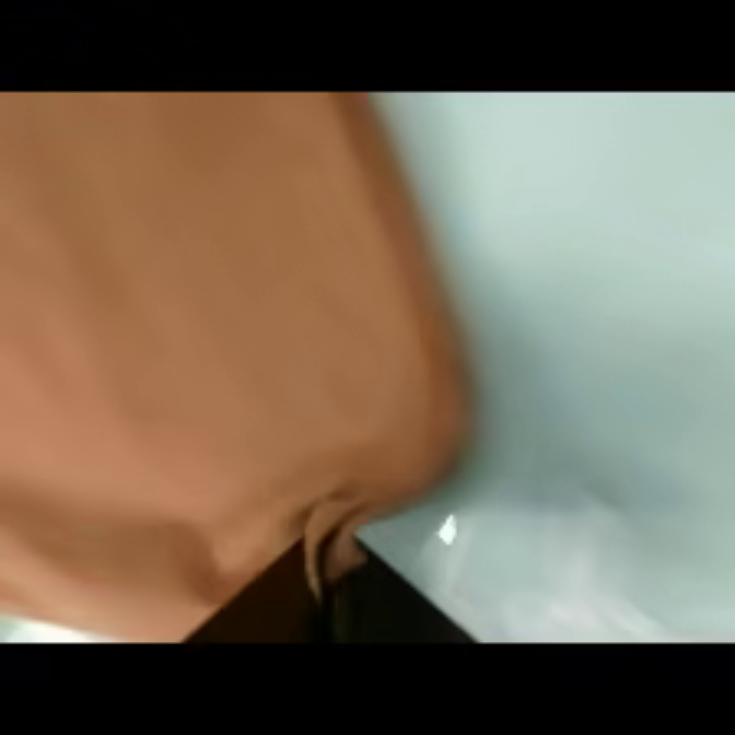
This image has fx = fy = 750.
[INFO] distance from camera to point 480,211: 13.0 cm
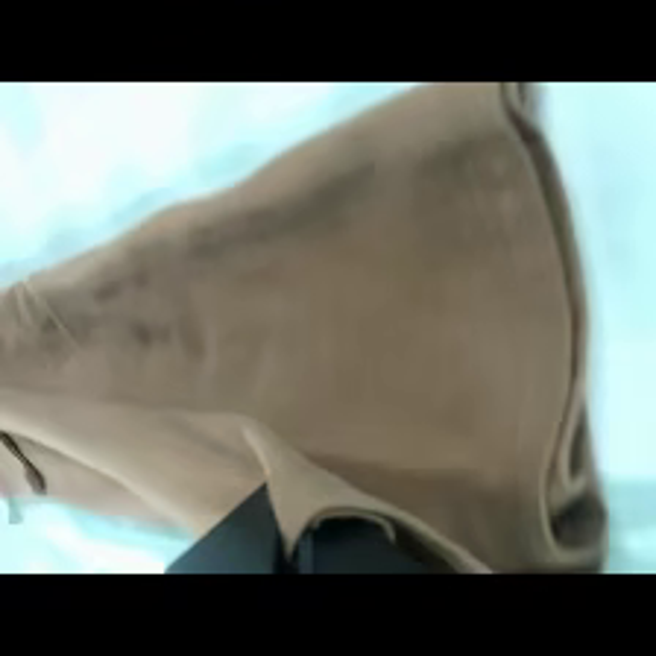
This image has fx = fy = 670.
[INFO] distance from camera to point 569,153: 18.7 cm
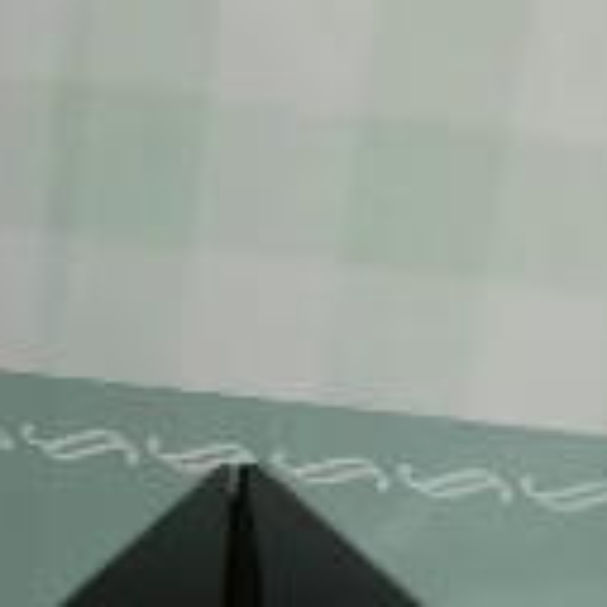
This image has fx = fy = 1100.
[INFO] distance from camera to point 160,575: 14.4 cm
